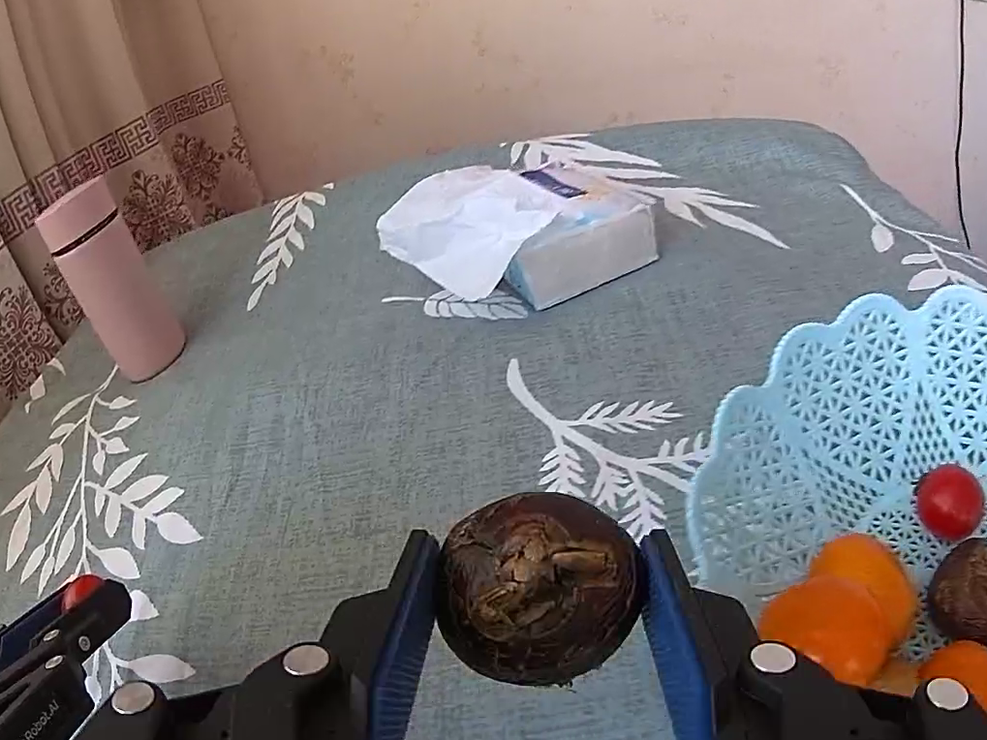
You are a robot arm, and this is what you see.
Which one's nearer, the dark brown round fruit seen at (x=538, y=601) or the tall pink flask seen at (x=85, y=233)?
the dark brown round fruit
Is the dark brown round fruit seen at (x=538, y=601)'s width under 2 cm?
no
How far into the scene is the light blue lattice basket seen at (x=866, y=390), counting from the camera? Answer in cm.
approx. 21.7 cm
